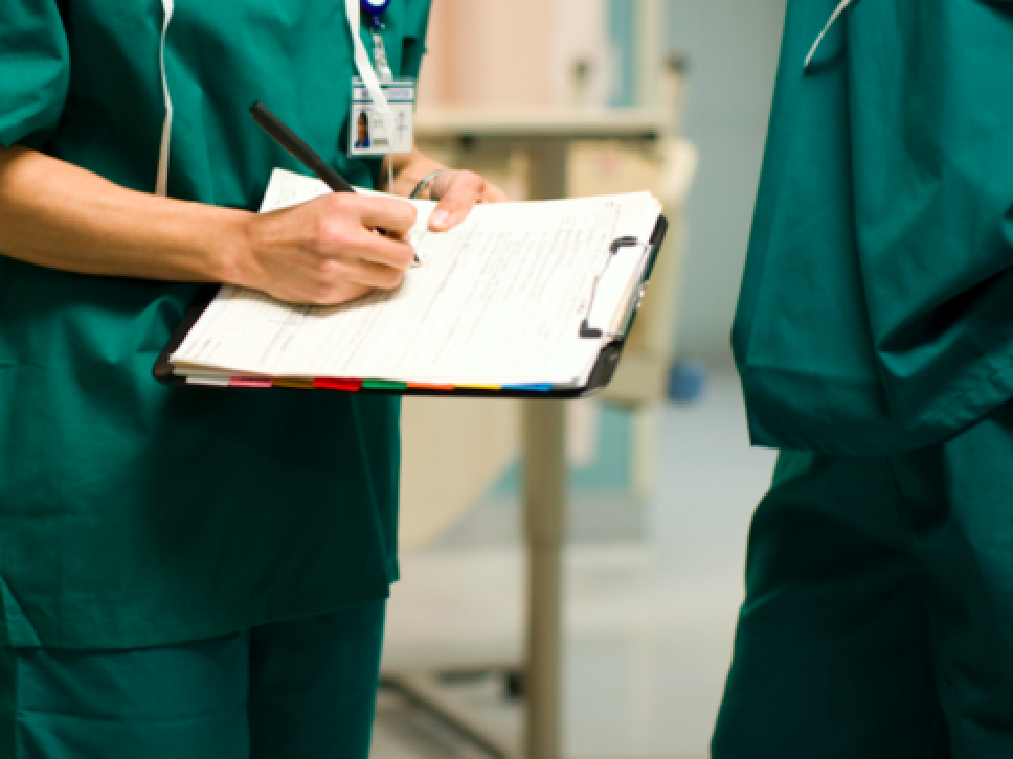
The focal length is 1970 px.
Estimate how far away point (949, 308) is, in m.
1.242
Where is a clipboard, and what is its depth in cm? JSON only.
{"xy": [442, 392], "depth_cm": 115.2}
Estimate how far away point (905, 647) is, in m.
1.352
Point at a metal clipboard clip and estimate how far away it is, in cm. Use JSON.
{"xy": [624, 293], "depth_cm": 120.9}
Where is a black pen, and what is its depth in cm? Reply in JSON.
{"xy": [304, 153], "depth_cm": 130.2}
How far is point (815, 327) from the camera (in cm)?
128.7
